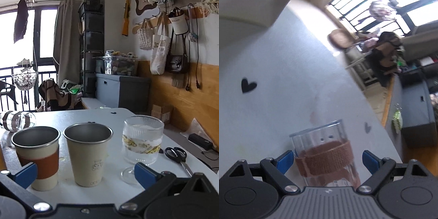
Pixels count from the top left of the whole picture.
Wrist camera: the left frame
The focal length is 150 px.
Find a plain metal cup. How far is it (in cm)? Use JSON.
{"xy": [88, 152], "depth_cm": 22.4}
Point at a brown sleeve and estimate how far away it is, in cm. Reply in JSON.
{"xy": [48, 166], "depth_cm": 22.8}
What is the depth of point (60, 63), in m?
2.294
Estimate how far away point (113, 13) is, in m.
1.650
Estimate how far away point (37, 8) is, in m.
1.972
